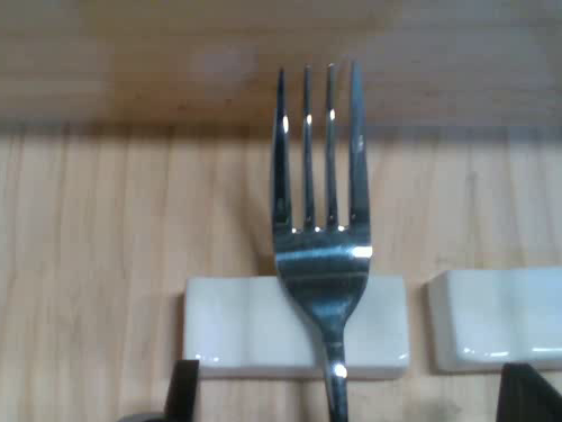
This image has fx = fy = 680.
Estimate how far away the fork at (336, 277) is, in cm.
21.9
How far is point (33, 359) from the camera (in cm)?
23.7
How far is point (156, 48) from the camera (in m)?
0.222
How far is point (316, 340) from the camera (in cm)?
22.0
